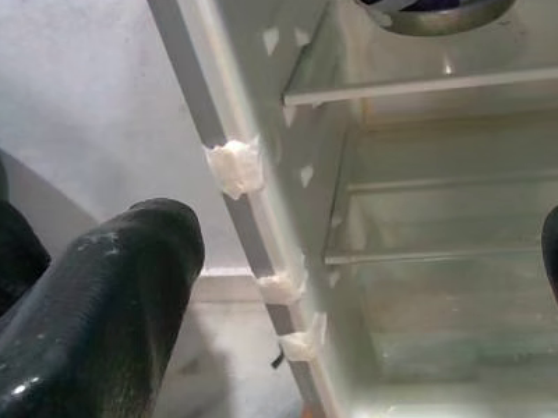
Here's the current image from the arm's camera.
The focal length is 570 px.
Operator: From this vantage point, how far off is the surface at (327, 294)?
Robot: 22.0 in
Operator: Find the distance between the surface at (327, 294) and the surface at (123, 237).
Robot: 19.3 in
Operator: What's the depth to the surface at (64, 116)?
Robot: 37.8 in
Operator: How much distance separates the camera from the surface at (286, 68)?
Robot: 18.5 in
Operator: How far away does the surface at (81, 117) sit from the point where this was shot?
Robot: 37.5 in
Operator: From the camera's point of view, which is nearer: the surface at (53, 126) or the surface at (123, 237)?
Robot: the surface at (123, 237)
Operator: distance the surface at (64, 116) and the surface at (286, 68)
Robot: 23.7 in
